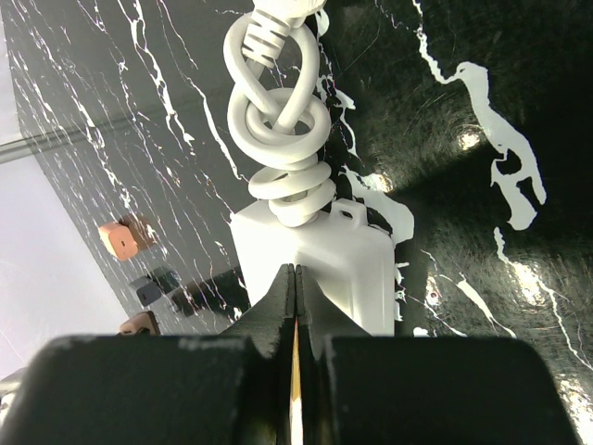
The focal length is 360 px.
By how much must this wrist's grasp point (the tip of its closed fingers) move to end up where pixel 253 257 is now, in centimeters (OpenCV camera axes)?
(-2.1, -0.5, 2.6)

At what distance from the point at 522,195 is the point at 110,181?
1.411ft

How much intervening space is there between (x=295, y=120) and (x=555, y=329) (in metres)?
0.11

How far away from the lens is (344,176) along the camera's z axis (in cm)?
15.3

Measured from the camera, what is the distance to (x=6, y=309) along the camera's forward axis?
0.76 meters

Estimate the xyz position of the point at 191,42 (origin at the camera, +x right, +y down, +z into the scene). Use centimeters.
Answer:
(-5.7, -9.6, 18.8)

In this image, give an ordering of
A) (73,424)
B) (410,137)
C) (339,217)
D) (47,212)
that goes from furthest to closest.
1. (47,212)
2. (339,217)
3. (410,137)
4. (73,424)

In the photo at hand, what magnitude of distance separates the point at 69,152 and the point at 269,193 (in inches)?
19.53

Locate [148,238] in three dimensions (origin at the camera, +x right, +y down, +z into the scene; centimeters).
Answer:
(-17.4, 1.4, 41.6)

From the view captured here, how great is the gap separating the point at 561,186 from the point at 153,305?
58.2cm

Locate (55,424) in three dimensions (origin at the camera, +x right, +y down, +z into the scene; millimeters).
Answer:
(-20, 16, 29)

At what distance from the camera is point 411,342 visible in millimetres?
34

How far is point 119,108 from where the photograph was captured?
0.30 m

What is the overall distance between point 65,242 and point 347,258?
896 mm

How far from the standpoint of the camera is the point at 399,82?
0.12 m

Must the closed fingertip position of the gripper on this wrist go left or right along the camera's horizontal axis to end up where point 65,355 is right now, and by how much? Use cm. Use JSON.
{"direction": "left", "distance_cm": 2.0}

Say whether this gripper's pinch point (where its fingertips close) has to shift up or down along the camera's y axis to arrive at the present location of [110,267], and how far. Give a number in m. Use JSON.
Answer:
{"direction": "down", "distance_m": 0.062}

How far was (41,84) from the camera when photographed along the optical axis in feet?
1.49

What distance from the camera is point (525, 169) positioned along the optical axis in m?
0.10

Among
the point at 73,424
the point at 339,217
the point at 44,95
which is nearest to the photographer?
the point at 73,424

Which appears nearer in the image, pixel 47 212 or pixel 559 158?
pixel 559 158

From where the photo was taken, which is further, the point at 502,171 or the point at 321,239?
the point at 321,239

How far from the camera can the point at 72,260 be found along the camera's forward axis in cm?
83.3

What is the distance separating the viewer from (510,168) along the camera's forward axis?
4.10 inches

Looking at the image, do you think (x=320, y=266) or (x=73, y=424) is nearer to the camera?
(x=73, y=424)

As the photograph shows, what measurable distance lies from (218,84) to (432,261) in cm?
13.7

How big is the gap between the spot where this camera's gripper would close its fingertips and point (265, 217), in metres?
0.03
